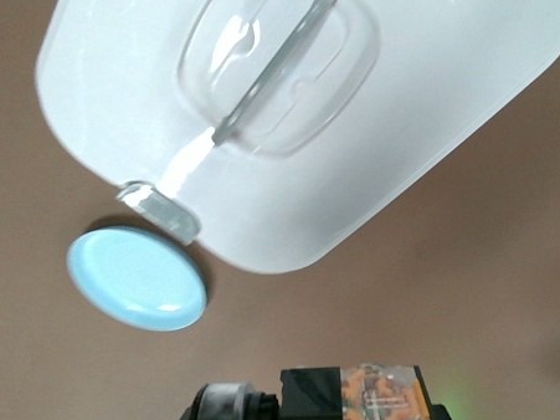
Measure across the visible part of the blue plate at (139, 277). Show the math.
Real size ≈ 19.3 cm
Edge pixels: (70, 250), (205, 304)
Size in pixels = √((205 − 70)² + (304 − 250)²) = 145 px
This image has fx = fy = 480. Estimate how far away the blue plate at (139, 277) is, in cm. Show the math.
Depth = focal length × real size / size in pixels = 480 × 19.3 / 145 = 63.9 cm
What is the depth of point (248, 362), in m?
0.770
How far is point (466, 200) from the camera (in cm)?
51.6
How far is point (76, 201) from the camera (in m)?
0.598
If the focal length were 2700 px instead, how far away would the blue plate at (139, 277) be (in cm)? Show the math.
Depth = focal length × real size / size in pixels = 2700 × 19.3 / 145 = 359.4 cm
